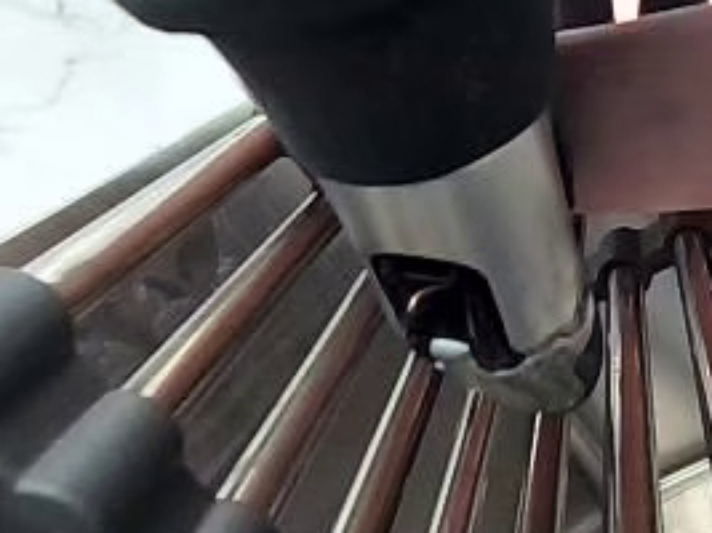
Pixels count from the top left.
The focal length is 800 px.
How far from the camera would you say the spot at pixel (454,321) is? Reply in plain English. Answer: I'd say 8.0 cm.
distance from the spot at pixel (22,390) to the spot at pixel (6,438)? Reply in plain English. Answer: Estimated: 0.5 cm.
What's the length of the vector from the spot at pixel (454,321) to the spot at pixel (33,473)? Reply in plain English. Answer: Close to 3.7 cm.
